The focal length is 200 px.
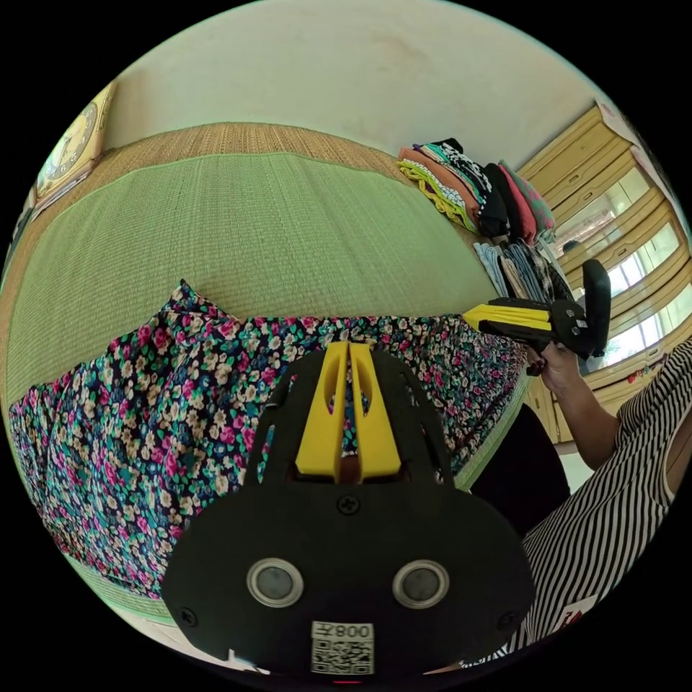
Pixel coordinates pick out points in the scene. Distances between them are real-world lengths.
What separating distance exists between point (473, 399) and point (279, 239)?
468 mm

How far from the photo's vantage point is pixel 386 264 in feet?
1.289

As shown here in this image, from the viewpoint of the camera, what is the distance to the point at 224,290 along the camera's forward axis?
246mm

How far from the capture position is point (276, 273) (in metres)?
0.286

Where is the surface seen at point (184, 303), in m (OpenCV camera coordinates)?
(-0.208, -0.063, 0.198)

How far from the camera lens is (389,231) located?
44.5cm

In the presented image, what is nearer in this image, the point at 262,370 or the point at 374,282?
the point at 262,370

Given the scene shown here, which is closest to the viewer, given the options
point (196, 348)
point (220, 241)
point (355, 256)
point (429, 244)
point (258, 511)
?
point (258, 511)

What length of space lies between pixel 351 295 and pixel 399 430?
0.939 feet

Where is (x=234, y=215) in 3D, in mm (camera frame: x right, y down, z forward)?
(-217, -257, 290)

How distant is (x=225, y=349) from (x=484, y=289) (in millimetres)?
738

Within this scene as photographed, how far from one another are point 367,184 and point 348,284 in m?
0.444

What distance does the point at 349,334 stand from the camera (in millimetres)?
273

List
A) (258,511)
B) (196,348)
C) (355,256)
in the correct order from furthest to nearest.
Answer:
1. (355,256)
2. (196,348)
3. (258,511)

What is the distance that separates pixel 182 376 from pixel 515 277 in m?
0.928

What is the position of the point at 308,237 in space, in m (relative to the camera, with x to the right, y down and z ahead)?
(-0.078, -0.213, 0.333)

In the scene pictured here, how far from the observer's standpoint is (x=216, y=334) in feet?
0.652

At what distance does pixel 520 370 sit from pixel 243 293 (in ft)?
2.413

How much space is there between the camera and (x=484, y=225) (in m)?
0.615

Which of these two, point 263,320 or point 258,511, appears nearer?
point 258,511

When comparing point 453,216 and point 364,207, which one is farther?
point 453,216

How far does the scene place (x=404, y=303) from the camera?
0.377 metres

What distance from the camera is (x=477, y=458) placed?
318 mm
